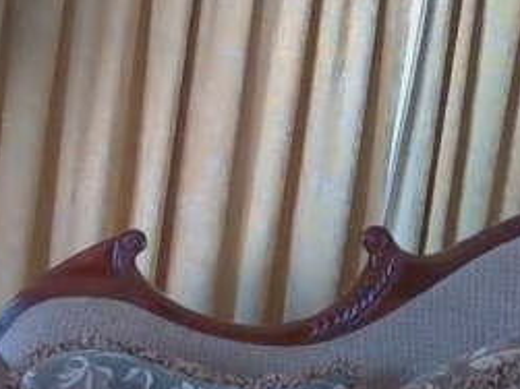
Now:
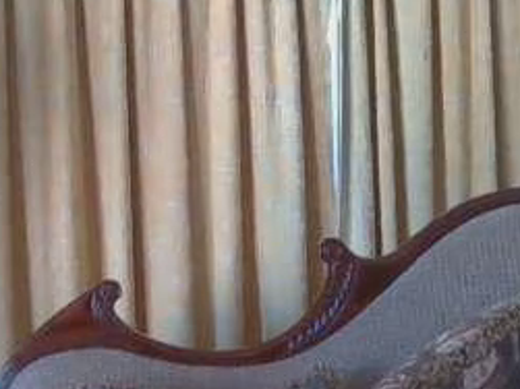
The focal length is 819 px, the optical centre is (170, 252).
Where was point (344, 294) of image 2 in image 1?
[381, 288]
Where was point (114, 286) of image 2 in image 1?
[140, 237]
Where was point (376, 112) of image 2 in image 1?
[446, 102]
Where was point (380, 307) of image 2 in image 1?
[417, 307]
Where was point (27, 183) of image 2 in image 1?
[68, 114]
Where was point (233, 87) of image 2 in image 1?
[299, 50]
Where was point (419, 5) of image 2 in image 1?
out of view
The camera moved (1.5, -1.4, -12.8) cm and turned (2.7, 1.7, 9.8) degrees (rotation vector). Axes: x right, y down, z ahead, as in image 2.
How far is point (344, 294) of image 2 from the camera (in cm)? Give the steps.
Match in image 1: (381, 288)
Lens distortion: small
Corrected for the turn = (381, 288) rotated by (-2.7, -1.7, -9.8) degrees = (362, 292)
Shift in x = 362 - 344 = 18 px
Pixels from centre = 362 - 170 = 192 px
Depth = (focal length * move right - pixels from centre * move ahead) / shift = (819 * 1.5 - 192 * (-12.8)) / 18 = (1228.5 - (-2457.6)) / 18 = 3686.1 / 18 = 204.8 cm
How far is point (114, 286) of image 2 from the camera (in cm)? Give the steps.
Match in image 1: (140, 237)
Lens distortion: small
Corrected for the turn = (140, 237) rotated by (-2.7, -1.7, -9.8) degrees = (117, 283)
Shift in x = 117 - 114 = 3 px, too small to triangulate
Estimated depth ~ 200.0 cm
